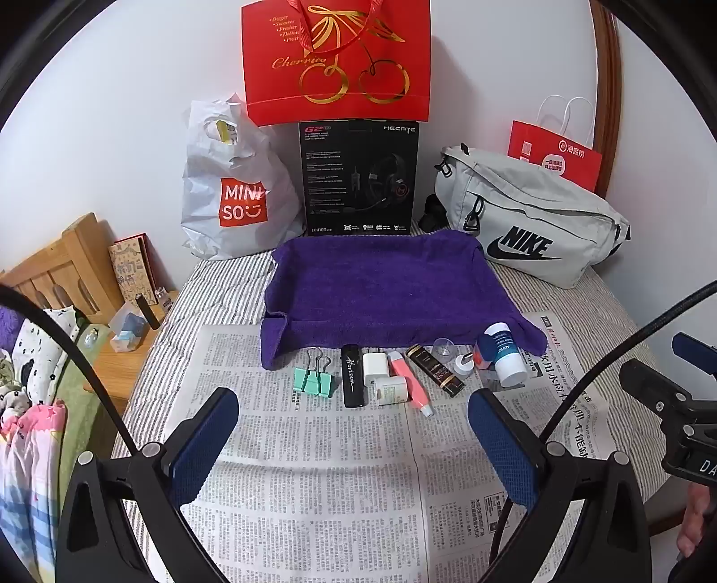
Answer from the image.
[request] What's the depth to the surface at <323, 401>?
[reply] The camera is 285 millimeters from the surface at <323, 401>.
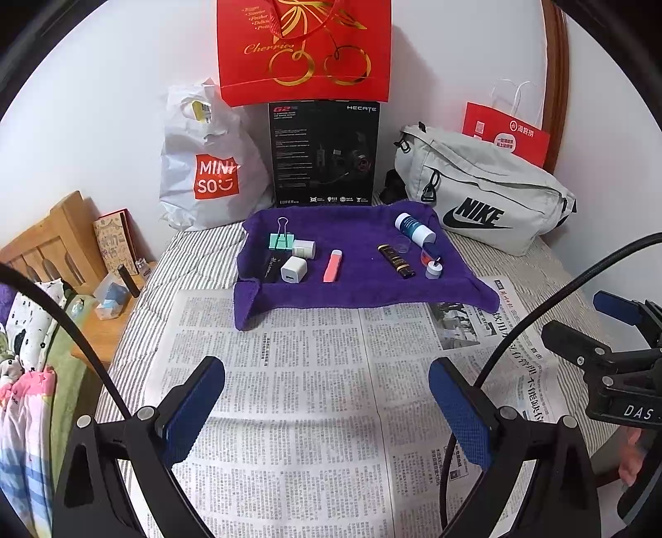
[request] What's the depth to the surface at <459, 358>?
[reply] The camera is 275 millimeters from the surface at <459, 358>.
